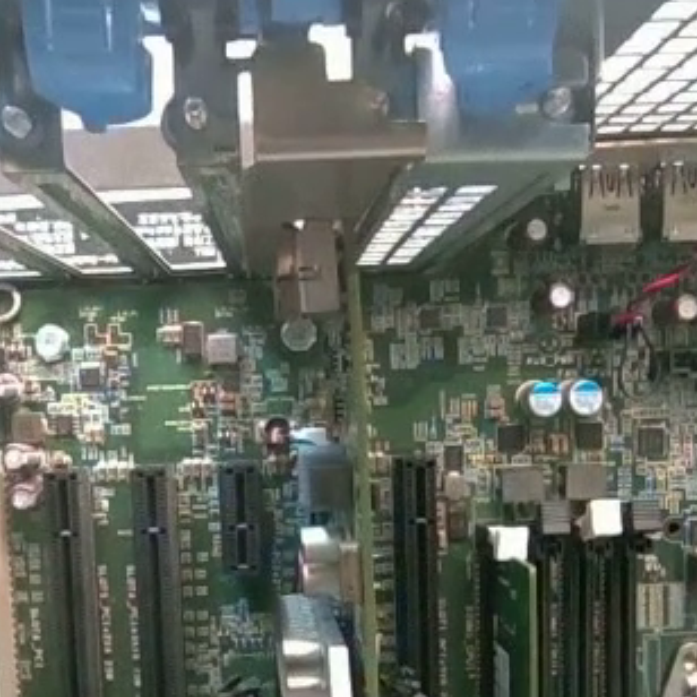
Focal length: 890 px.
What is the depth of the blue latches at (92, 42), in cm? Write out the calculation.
Real size ≈ 1.1 cm
Edges: (28, 52), (140, 36)
Size in pixels = √((140 − 28)² + (52 − 36)²) = 113 px
Depth = focal length × real size ÷ size in pixels = 890 × 1.1 ÷ 113 = 8.7 cm
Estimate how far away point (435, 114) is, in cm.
10.1
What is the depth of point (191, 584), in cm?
21.6
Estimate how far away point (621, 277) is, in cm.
20.8
